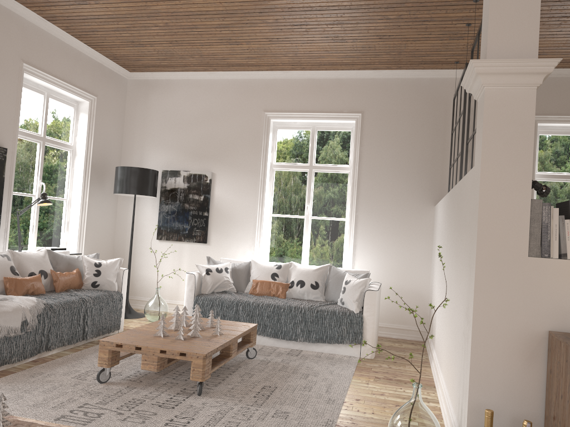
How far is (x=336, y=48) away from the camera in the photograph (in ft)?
17.1

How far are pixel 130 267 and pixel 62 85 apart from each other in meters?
2.18

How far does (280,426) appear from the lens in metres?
2.83

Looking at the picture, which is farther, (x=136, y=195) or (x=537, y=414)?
(x=136, y=195)

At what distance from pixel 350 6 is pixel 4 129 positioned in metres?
3.38

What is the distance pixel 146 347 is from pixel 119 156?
3.88 m

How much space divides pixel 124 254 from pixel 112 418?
12.9ft

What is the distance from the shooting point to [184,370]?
379 cm

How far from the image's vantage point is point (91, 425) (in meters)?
2.67

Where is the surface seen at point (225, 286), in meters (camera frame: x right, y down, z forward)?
(-0.63, 0.77, 5.20)

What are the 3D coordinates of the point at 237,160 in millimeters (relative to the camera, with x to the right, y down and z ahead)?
(-598, -668, 6202)

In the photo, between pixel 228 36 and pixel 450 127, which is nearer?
pixel 228 36

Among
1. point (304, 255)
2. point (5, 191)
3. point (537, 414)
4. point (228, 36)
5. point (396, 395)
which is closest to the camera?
point (537, 414)

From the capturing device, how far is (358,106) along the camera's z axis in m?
5.89

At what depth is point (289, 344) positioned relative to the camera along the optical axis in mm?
4761

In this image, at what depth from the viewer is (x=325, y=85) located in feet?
19.7

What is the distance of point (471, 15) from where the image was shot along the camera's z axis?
14.0 ft

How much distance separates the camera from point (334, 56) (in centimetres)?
546

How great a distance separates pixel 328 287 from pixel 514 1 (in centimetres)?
335

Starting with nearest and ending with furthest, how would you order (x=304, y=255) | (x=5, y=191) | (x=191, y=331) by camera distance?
1. (x=191, y=331)
2. (x=5, y=191)
3. (x=304, y=255)

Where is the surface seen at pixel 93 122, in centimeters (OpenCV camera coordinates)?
(-231, -110, 595)

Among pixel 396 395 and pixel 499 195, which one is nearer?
pixel 499 195

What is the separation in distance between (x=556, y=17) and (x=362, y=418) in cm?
363
